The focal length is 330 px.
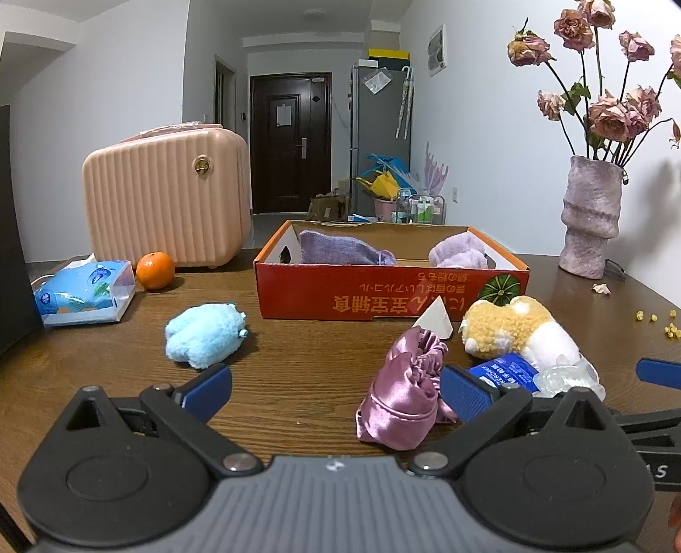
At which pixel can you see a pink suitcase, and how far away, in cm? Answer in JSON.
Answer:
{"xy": [168, 196], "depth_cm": 46.7}

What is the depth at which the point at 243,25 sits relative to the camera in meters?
3.164

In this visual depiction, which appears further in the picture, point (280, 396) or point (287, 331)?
point (287, 331)

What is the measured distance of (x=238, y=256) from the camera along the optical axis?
0.605 m

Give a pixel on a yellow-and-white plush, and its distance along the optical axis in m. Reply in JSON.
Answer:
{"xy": [509, 331], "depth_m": 0.280}

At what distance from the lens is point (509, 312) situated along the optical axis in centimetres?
29.2

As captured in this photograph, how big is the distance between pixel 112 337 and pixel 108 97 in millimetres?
3064

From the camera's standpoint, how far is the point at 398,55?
8.639 ft

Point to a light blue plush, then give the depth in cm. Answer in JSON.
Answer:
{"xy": [205, 335], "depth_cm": 28.4}

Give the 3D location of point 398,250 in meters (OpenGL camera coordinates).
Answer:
(0.104, 0.046, -0.580)

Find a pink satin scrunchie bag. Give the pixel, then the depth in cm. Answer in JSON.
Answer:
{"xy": [404, 401], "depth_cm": 18.4}

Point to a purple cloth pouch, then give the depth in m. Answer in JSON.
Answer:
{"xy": [343, 250], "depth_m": 0.440}

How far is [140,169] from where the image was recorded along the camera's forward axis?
0.445 metres

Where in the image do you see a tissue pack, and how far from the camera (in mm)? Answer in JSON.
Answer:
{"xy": [83, 296], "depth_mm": 323}

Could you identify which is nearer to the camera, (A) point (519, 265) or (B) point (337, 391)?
(B) point (337, 391)

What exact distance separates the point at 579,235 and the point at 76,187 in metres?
3.673

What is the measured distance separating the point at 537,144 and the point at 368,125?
209.4cm

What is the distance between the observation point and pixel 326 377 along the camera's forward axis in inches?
11.27

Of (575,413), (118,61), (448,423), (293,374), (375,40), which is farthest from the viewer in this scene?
(375,40)

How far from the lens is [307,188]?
4.761 meters

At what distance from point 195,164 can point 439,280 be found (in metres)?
0.393

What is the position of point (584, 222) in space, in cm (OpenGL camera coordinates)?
(47.5, 10.9, -50.0)

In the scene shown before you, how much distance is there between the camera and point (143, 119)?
2.219 meters
